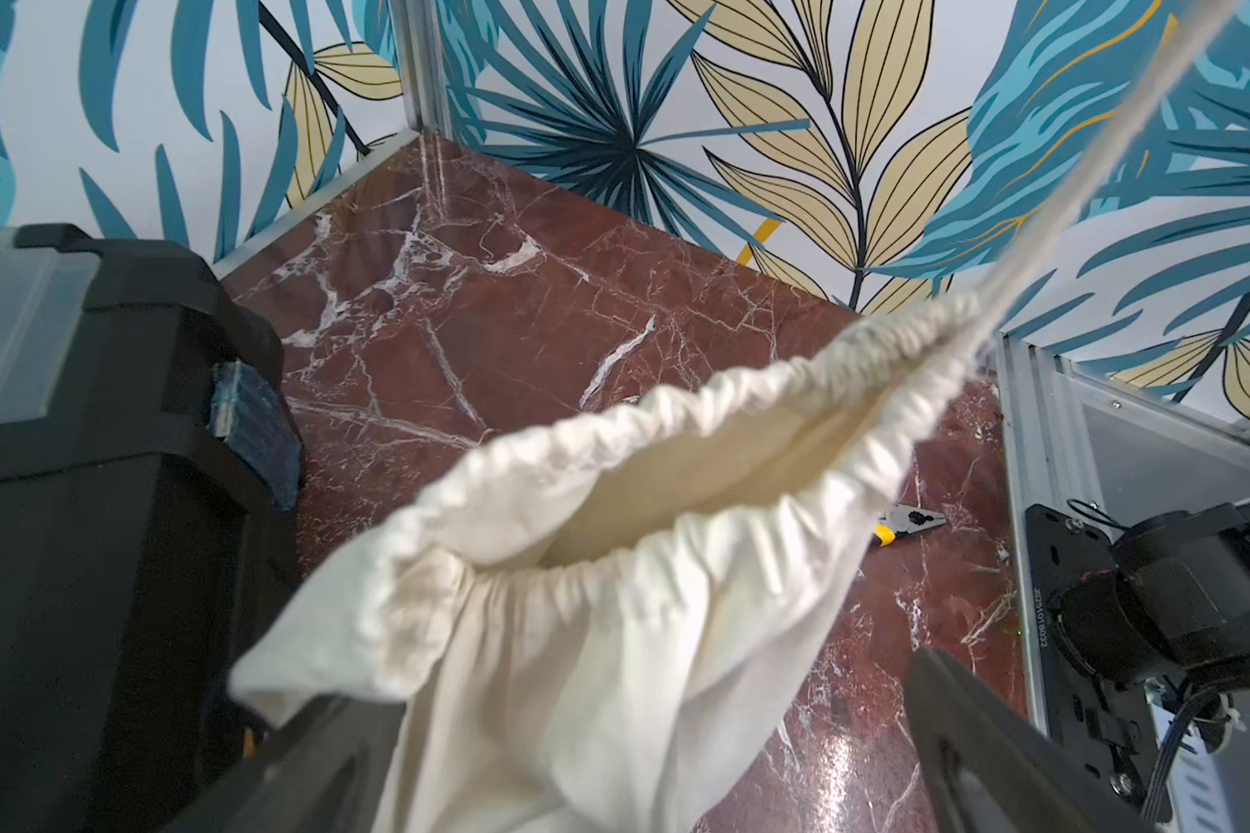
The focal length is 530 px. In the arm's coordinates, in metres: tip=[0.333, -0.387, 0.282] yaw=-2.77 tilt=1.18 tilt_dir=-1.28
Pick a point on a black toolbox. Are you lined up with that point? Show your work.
Black toolbox: at (97, 572)
Spot straight below the gripper: (559, 795)
Error right in the picture ≈ -0.162 m
Error up in the picture ≈ 0.042 m
Picture right, in the arm's axes = (cos(yaw), sin(yaw)) = (cos(-2.77), sin(-2.77)) = (-0.932, -0.363)
Picture up, in the arm's axes = (-sin(yaw), cos(yaw)) = (0.363, -0.932)
Move = error right × picture right + error up × picture up = -0.162 × (-0.932, -0.363) + 0.042 × (0.363, -0.932) = (0.166, 0.020) m
Target = tip + move = (0.333, -0.387) + (0.166, 0.020) = (0.499, -0.367) m
Distance to move = √(0.166² + 0.020²) = 0.167 m
Lined up (within 0.02 m)? 0.167 ≥ 0.02, so no
